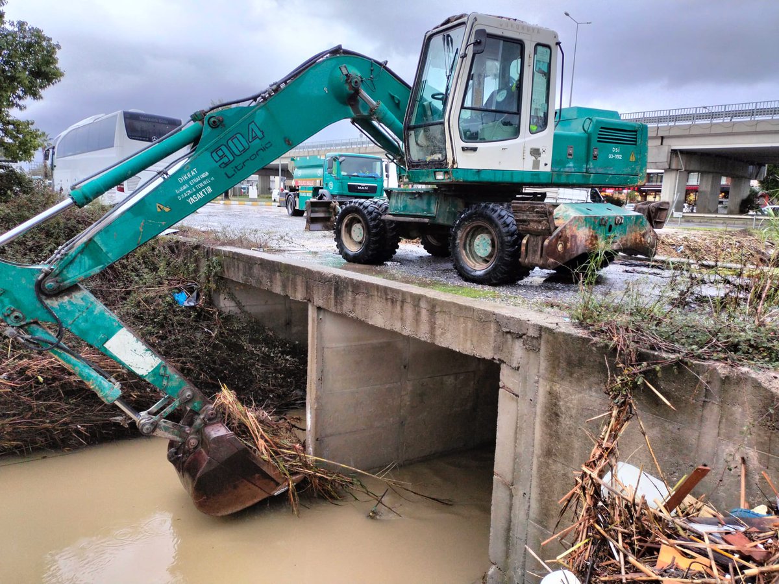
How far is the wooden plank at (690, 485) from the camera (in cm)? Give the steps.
Edge pixels: (705, 465), (665, 509)
Actual size ≈ 26.1 cm
Apparent size = √((705 - 665)² + (509 - 465)²) = 59 px
Focal length ≈ 570 px
Distance = focal length · actual size / apparent size = 570 · 26.1 / 59 = 252.2 cm
